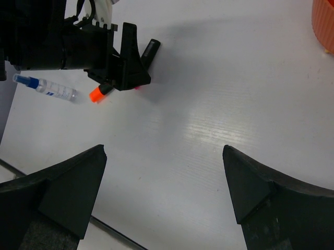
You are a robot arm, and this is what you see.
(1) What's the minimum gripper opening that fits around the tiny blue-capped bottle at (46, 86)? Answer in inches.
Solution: 1.2
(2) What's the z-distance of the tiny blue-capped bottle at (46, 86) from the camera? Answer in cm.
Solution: 43.7
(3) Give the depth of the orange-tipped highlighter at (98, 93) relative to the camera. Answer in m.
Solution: 0.444
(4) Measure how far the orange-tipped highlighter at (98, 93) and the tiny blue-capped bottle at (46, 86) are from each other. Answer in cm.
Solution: 11.3
